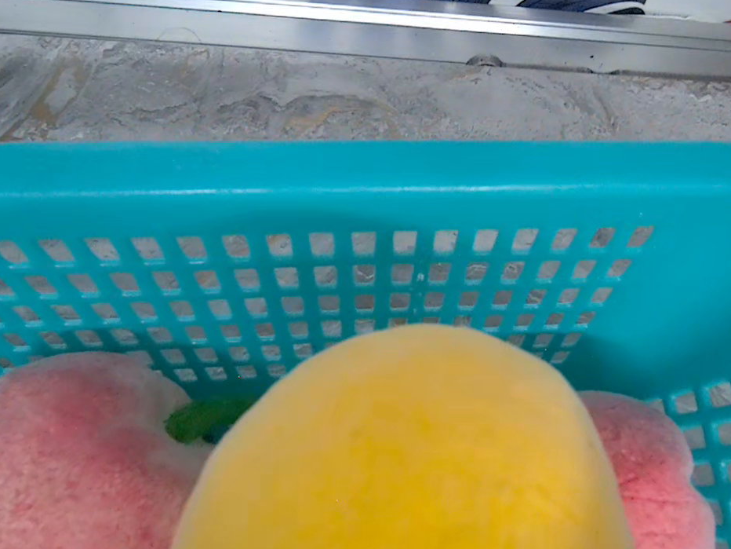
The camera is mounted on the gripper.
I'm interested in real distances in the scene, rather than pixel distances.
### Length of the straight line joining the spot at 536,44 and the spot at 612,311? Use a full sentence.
A straight line from the spot at 536,44 to the spot at 612,311 would be 17.3 cm long.

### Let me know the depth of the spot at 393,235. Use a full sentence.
The range from the camera to the spot at 393,235 is 13.2 cm.

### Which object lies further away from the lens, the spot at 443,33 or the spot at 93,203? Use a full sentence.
Of the spot at 443,33 and the spot at 93,203, the one farther from the camera is the spot at 443,33.

